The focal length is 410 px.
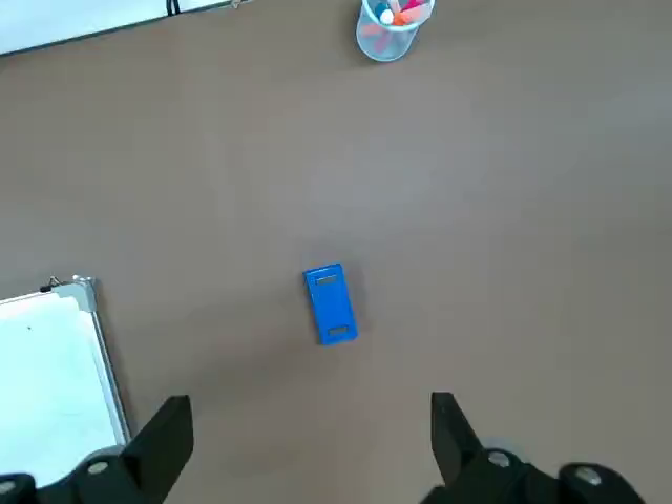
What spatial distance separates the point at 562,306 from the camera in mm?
606

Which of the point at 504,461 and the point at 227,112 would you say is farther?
the point at 227,112

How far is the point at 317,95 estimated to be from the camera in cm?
57.8

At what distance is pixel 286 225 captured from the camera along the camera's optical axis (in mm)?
587

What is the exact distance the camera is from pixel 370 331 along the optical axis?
1.965 feet

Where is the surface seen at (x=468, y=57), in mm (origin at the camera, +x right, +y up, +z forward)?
(190, 284, 583)

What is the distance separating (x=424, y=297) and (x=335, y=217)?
0.176m

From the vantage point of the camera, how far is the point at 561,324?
608 mm

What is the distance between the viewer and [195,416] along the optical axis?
0.597 meters

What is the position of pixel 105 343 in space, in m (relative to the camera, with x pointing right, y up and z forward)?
(-0.337, -0.131, 0.587)

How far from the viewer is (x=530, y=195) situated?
59.6cm

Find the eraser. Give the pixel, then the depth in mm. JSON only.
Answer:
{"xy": [331, 302], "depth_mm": 564}

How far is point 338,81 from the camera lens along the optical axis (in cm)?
57.9

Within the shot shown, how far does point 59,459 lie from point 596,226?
0.864 metres

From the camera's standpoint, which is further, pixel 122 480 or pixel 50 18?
pixel 50 18

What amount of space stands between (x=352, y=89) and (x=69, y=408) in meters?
0.617

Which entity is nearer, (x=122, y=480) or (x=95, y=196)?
(x=122, y=480)

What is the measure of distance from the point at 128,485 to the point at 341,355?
0.521 meters
